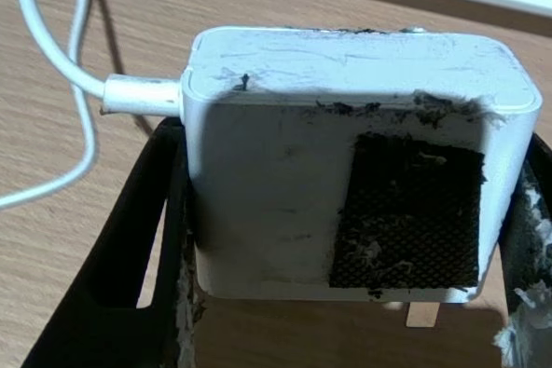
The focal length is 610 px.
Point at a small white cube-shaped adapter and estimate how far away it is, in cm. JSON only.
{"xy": [359, 127], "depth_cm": 10.2}
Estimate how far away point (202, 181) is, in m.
0.109
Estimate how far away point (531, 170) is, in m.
0.111
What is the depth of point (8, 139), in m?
0.187
